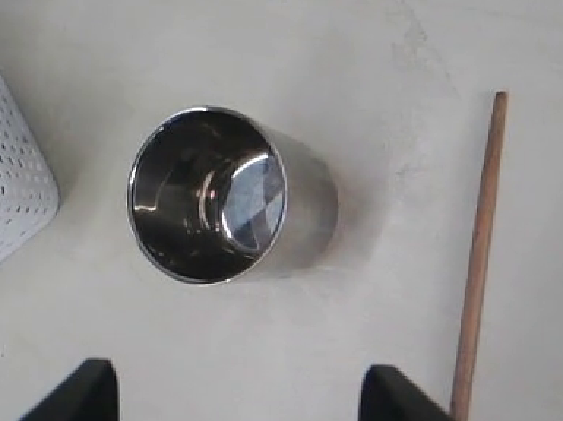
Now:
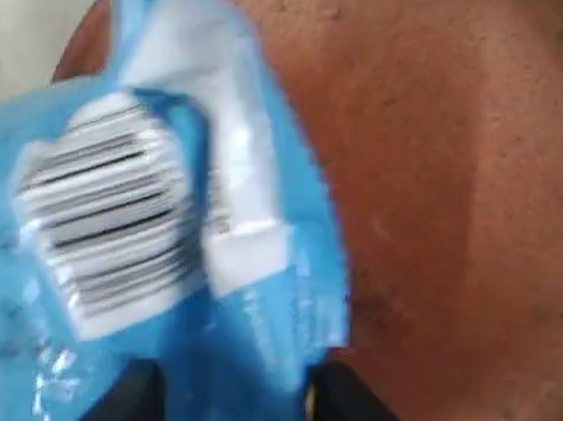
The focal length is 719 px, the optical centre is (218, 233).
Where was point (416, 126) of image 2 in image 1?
out of view
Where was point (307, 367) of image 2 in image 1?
moved
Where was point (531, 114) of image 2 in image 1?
out of view
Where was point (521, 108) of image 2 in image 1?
out of view
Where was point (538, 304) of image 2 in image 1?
out of view
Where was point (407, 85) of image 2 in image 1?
out of view
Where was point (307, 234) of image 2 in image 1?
out of view
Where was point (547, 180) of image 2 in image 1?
out of view
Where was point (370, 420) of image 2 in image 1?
on the gripper
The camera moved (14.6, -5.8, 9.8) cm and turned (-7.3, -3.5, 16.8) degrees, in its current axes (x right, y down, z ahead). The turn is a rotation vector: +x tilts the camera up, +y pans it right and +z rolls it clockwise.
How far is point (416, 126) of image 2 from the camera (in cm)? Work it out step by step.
Same point in image 1: out of view, so can't triangulate
Depth ≈ 14.9 cm
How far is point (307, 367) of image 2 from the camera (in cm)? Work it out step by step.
Same point in image 1: it moved, so can't triangulate
Depth ≈ 10.9 cm
